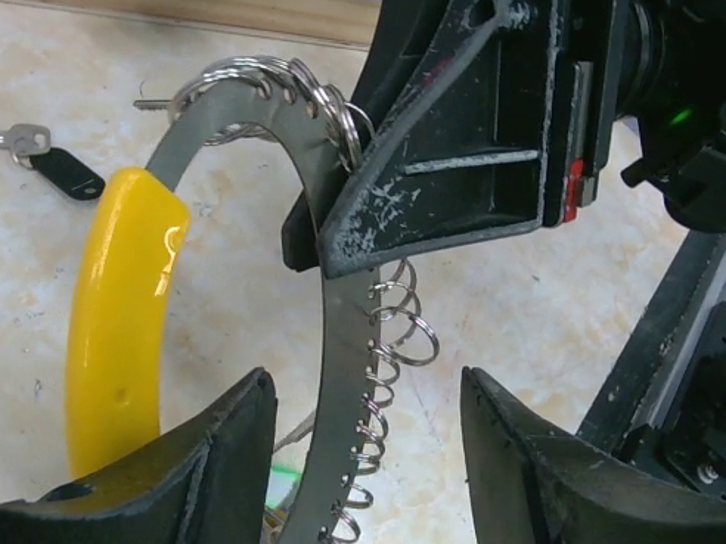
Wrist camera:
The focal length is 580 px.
If the yellow handle tows the small key at <24, 139> behind it, which way is the pair heading in the image, left or right?
A. right B. left
-> A
If a card slides sideways across the lens and the small key at <24, 139> is still visible after the yellow handle is hidden, which side did the card come from, left or right?
A. left B. right
-> B
By the rule that equal-sized things look smaller with distance, which of two equal-sized objects at these positions would seem smallest, the yellow handle or the small key at <24, 139>?
A. the yellow handle B. the small key
-> B
In a depth image where larger numbers mean farther from the camera, which would have the smaller value, the yellow handle or the small key at <24, 139>?
A. the small key B. the yellow handle
-> B
